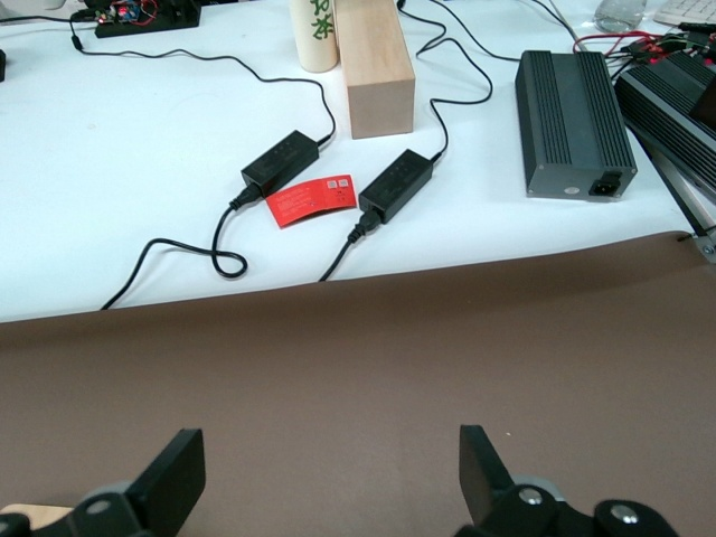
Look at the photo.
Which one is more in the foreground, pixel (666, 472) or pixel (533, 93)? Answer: pixel (666, 472)
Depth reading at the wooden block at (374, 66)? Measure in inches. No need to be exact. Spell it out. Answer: twenty-three inches
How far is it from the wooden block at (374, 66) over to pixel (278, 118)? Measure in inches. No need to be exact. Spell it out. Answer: seven inches
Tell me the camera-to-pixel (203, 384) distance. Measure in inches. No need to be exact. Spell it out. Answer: eighteen inches
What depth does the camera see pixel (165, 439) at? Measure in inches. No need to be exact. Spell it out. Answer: seventeen inches
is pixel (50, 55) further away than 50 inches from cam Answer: no
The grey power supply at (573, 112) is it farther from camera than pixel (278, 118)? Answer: no
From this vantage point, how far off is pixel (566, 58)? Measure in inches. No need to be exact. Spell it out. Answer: twenty-five inches
